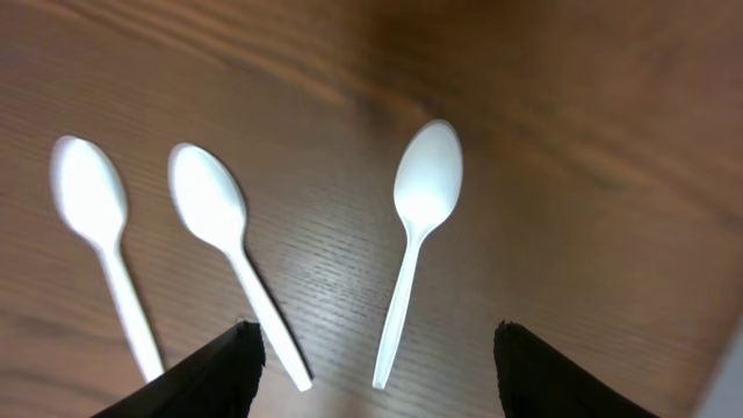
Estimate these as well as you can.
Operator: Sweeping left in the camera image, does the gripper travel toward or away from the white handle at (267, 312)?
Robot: toward
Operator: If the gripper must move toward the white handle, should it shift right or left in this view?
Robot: left
